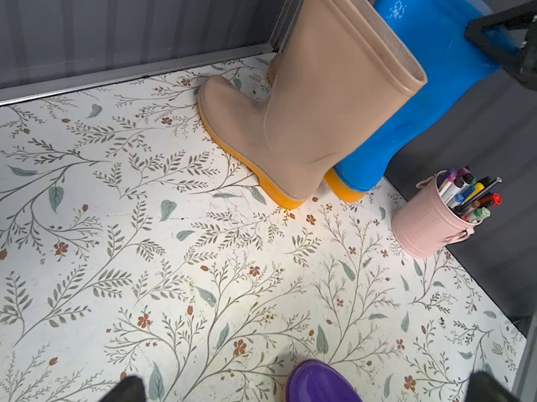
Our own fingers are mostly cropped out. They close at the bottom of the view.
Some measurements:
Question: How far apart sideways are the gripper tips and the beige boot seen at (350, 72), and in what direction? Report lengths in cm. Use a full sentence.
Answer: The arm's lateral step to align the jaws with the beige boot seen at (350, 72) is 5.0 centimeters right.

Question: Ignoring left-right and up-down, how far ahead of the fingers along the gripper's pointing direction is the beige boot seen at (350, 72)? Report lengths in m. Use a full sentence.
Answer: In the pointing direction, the distance still to close between the jaws and the beige boot seen at (350, 72) is 0.315 meters.

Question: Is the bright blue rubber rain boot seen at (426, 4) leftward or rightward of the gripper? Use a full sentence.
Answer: To line up with the bright blue rubber rain boot seen at (426, 4), the gripper must shift right.

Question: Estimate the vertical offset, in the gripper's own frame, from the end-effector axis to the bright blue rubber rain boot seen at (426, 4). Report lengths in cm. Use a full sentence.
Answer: The up/down move of the end effector in its own frame that lines it up with the bright blue rubber rain boot seen at (426, 4) is 8.6 centimeters up.

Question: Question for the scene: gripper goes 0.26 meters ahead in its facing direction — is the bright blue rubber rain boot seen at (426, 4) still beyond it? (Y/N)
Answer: Y

